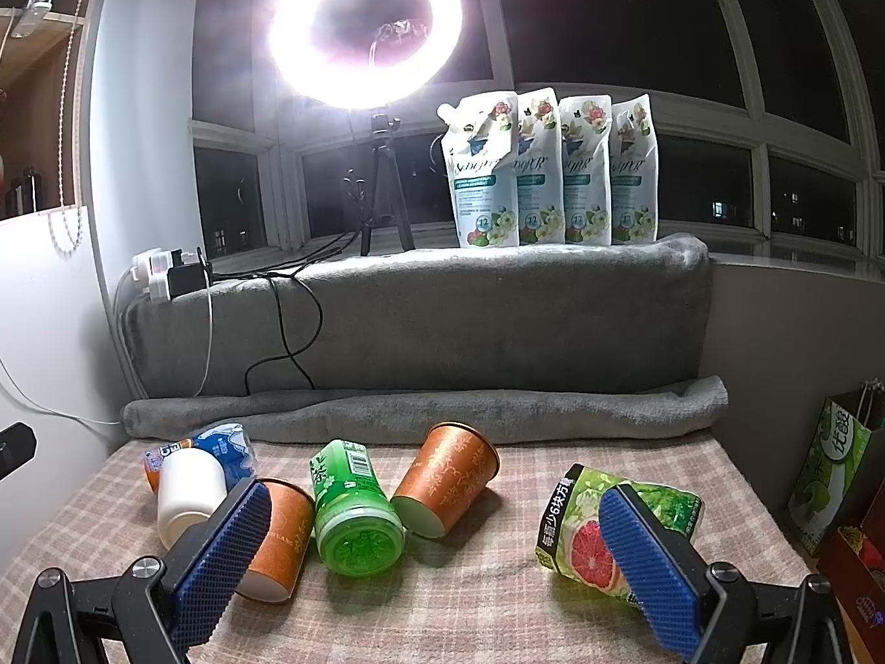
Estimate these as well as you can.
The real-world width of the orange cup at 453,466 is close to 6 cm.
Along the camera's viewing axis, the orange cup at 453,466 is 31 cm out.
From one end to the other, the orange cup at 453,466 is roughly 10 cm.
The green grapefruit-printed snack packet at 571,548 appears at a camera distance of 22 cm.
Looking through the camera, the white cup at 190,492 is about 28 cm away.
